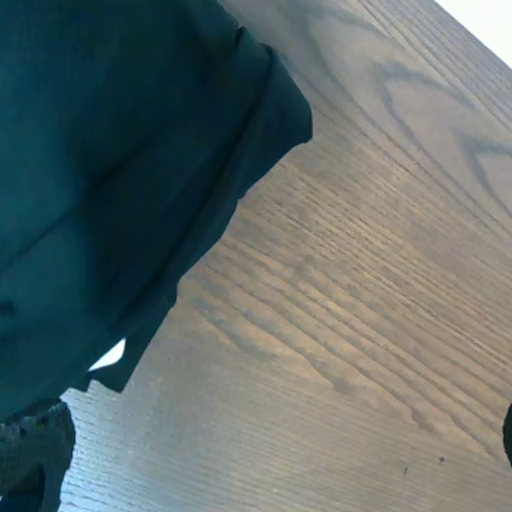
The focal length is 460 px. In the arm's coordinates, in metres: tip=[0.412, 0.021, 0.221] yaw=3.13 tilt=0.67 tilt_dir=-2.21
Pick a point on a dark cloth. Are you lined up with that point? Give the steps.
Dark cloth: pixel (61, 128)
Where the gripper would land, going straight down: (140, 328)
Gap right in the picture ≈ -0.048 m
Gap up in the picture ≈ 0.094 m
Picture right, in the arm's axes = (cos(yaw), sin(yaw)) = (cos(3.13), sin(3.13)) = (-1.000, 0.012)
Picture up, in the arm's axes = (-sin(yaw), cos(yaw)) = (-0.012, -1.000)
Move = gap right · picture right + gap up · picture up = -0.048 · (-1.000, 0.012) + 0.094 · (-0.012, -1.000) = (0.047, -0.095) m
New position = tip + move = (0.412, 0.021) + (0.047, -0.095) = (0.459, -0.074) m
Length of the move = √(0.047² + (-0.095)²) = 0.106 m
Lined up (within 0.02 m)? 0.106 ≥ 0.02, so no
